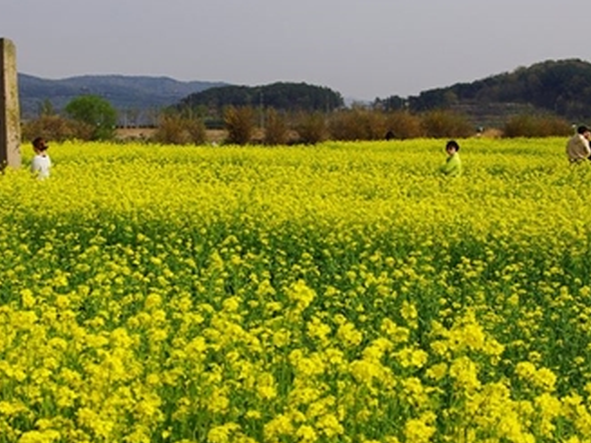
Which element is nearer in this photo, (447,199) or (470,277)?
(470,277)

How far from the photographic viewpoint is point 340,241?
41.4 feet

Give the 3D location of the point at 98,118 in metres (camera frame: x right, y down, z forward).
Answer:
(-11.54, -6.04, 59.64)

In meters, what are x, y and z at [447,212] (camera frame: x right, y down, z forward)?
(2.08, -0.12, 14.25)

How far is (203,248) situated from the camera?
1251 centimetres

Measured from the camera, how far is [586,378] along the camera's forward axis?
318 inches

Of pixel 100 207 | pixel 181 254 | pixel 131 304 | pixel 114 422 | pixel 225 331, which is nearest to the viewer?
pixel 114 422

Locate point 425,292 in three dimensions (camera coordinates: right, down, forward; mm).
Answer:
(1246, 679, 9932)

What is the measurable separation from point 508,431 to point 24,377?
2.68m

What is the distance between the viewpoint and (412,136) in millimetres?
49079

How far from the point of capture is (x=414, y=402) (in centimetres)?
596

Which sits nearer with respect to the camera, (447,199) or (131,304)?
(131,304)

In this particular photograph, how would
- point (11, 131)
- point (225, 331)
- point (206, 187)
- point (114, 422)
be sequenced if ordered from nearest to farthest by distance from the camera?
point (114, 422), point (225, 331), point (206, 187), point (11, 131)

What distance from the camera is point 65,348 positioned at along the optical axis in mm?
6528

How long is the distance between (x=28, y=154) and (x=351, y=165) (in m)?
9.53

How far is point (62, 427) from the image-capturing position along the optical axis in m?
5.51

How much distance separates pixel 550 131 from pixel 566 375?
43881 millimetres

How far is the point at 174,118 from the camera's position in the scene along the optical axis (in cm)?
4579

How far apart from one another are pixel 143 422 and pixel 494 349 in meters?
2.23

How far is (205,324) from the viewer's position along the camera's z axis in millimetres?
8575

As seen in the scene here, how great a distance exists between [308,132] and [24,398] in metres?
40.3

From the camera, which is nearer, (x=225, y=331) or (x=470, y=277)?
(x=225, y=331)

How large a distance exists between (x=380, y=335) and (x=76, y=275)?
3.79 metres
